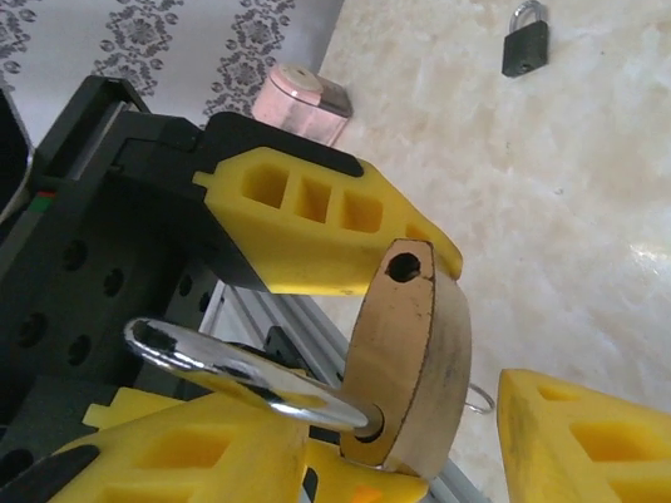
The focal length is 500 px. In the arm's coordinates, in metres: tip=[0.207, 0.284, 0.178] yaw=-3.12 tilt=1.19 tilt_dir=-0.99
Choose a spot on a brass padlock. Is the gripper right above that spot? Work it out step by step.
Brass padlock: at (408, 364)
Where the gripper would land: (404, 393)
Offset right in the picture ~ -0.003 m
Offset up in the picture ~ 0.006 m
Picture right, in the arm's axes = (cos(yaw), sin(yaw)) = (cos(-3.12), sin(-3.12)) = (-1.000, -0.022)
Picture up, in the arm's axes = (-sin(yaw), cos(yaw)) = (0.022, -1.000)
Move = offset right * picture right + offset up * picture up = -0.003 * (-1.000, -0.022) + 0.006 * (0.022, -1.000) = (0.003, -0.006) m
Goal = tip + move = (0.207, 0.284) + (0.003, -0.006) = (0.210, 0.278) m
Length of the move = sqrt(0.003**2 + (-0.006)**2) = 0.007 m
Lined up (within 0.02 m)? 0.007 < 0.02, so yes
